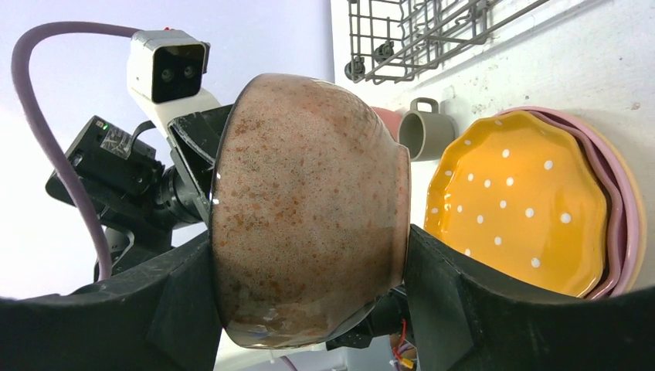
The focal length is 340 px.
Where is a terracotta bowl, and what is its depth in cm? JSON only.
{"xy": [310, 195], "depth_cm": 10.8}
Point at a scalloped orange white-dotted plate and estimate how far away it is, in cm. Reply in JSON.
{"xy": [517, 210], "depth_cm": 28.8}
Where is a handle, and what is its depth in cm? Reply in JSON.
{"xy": [429, 100], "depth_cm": 44.3}
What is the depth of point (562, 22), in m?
0.291
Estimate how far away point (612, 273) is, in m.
0.212
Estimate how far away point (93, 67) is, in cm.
69.5
